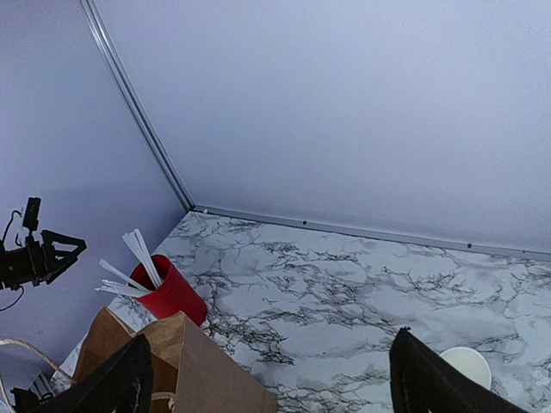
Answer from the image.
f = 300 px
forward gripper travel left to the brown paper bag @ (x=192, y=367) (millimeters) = 74
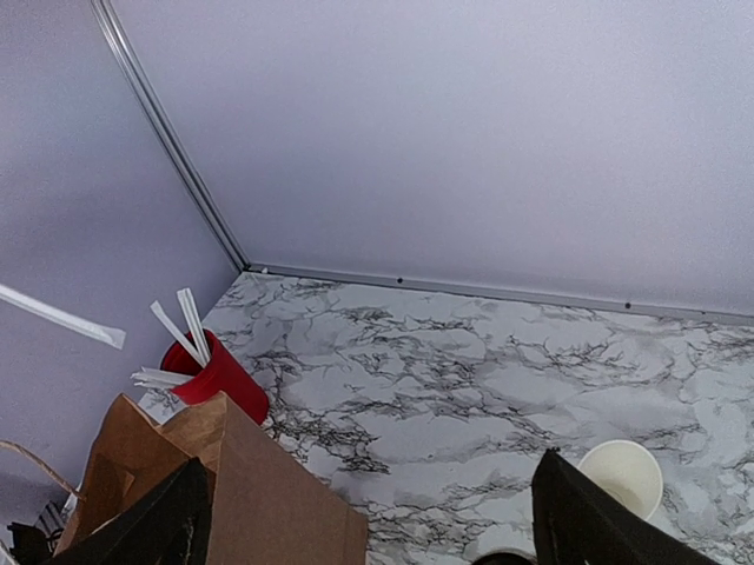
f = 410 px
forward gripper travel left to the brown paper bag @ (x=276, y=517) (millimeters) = 86
